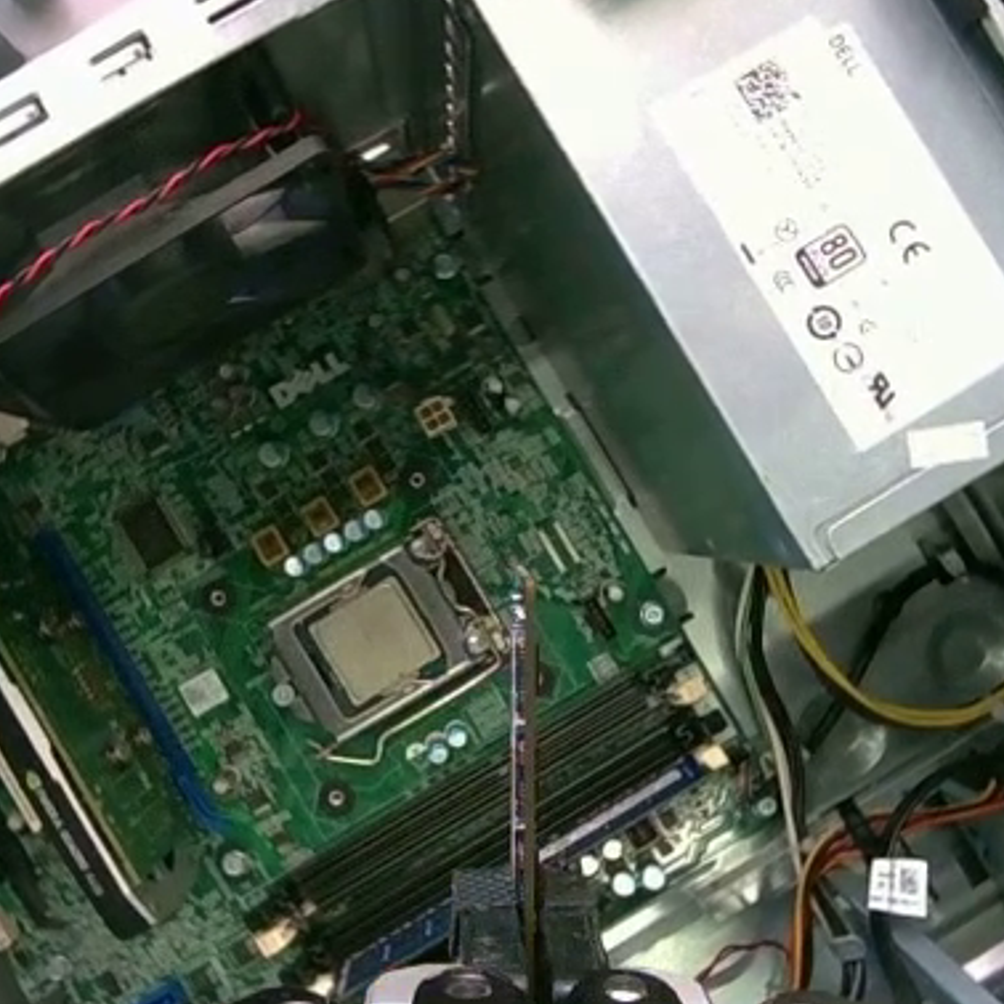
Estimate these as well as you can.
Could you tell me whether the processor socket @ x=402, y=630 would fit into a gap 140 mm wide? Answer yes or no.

Yes.

